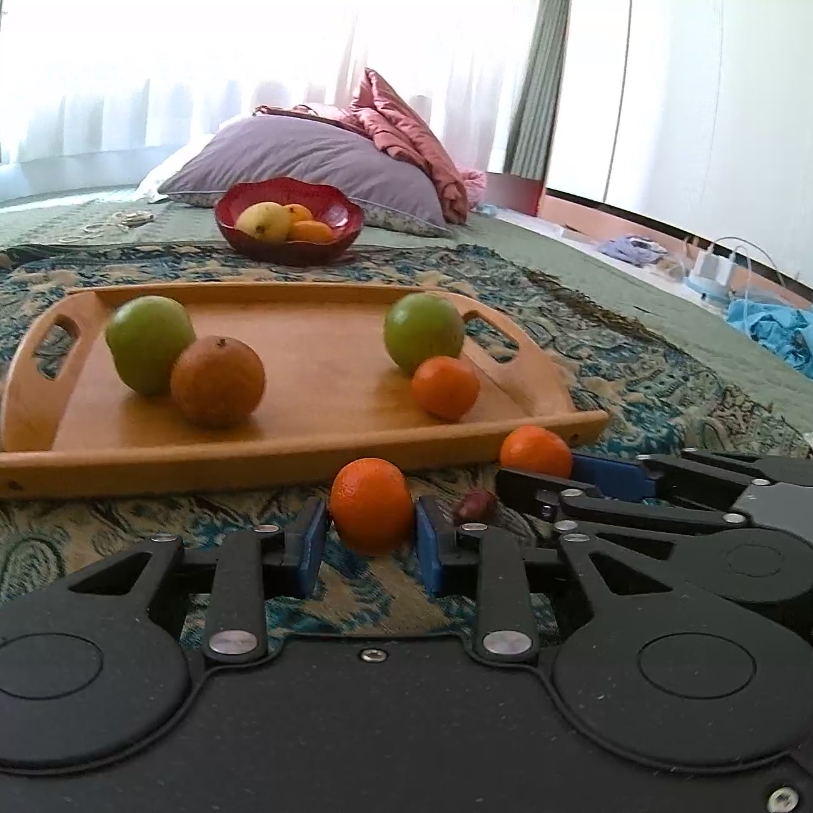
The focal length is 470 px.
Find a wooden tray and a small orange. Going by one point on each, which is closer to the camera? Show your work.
Wooden tray: at (78, 433), depth ≈ 22.0 cm
Small orange: at (369, 495), depth ≈ 13.9 cm
Depths: 13.9 < 22.0
Closer to the camera: small orange
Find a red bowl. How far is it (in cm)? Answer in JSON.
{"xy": [328, 204], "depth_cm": 68.1}
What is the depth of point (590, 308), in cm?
58.0
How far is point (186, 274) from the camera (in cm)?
48.1
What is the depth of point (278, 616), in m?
0.16
